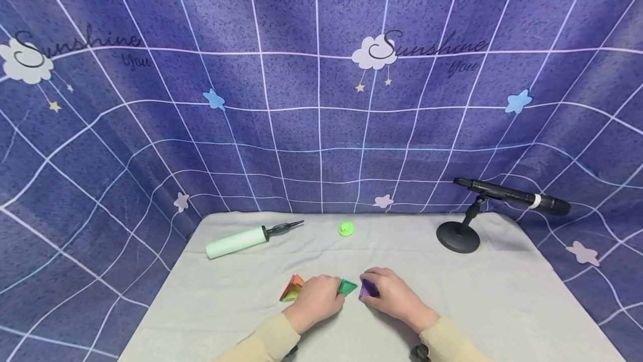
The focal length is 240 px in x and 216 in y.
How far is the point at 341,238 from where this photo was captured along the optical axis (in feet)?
2.331

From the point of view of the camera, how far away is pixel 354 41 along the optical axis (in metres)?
0.394

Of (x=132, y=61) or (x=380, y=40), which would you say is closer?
(x=380, y=40)

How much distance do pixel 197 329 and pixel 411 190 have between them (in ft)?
2.080

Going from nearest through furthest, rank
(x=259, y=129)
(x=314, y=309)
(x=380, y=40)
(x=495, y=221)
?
(x=380, y=40) < (x=314, y=309) < (x=259, y=129) < (x=495, y=221)

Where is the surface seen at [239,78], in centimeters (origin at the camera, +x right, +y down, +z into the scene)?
(-16.1, -20.7, 43.8)

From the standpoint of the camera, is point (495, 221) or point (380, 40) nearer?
point (380, 40)

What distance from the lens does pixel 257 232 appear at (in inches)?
27.17

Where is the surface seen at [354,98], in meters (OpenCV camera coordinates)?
(0.054, -0.181, 0.476)

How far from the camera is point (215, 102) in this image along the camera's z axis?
1.630 ft

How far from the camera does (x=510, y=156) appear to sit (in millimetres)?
605

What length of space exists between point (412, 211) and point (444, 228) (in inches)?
4.11

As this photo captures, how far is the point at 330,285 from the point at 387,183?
0.326 metres

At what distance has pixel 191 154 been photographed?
2.062ft

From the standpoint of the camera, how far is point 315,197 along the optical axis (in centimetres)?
70.2

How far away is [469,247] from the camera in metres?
0.670

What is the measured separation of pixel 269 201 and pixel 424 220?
49.6 centimetres

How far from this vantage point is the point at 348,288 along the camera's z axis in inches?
22.44

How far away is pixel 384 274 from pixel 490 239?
37.9 centimetres

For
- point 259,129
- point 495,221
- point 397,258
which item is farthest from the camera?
point 495,221

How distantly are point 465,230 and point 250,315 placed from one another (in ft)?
2.011

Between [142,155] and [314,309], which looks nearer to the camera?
[314,309]

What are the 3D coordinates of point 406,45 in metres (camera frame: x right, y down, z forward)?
(0.133, -0.253, 0.403)
